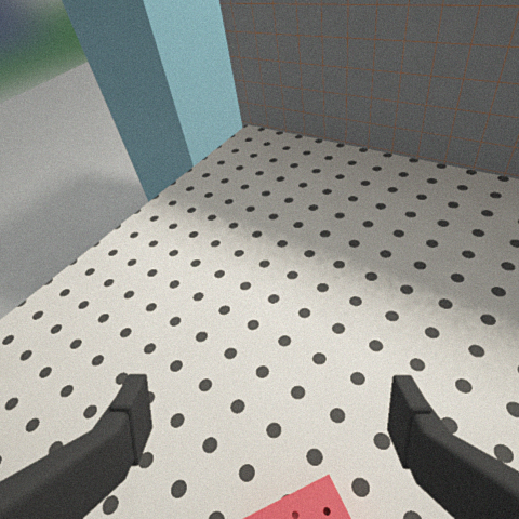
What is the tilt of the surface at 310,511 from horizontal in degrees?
0
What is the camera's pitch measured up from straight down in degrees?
45
